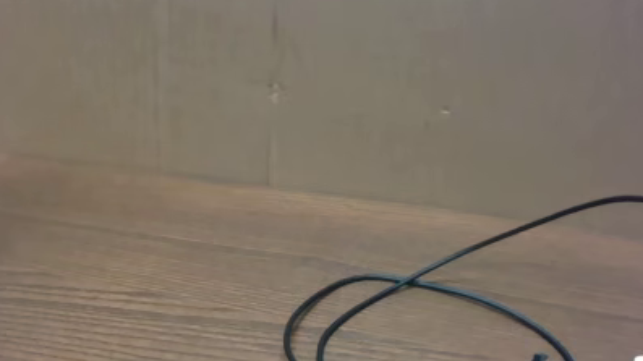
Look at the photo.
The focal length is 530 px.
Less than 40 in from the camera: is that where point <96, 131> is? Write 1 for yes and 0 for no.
1
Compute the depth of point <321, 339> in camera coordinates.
392 mm
